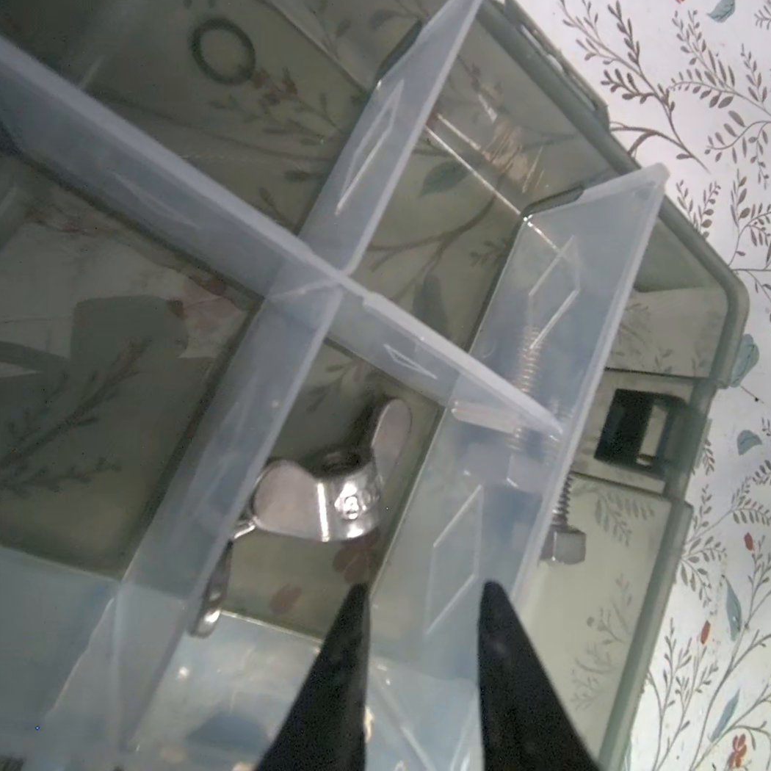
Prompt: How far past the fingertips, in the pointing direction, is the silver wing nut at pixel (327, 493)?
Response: 3.1 cm.

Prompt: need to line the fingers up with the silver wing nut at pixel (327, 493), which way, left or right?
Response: Left.

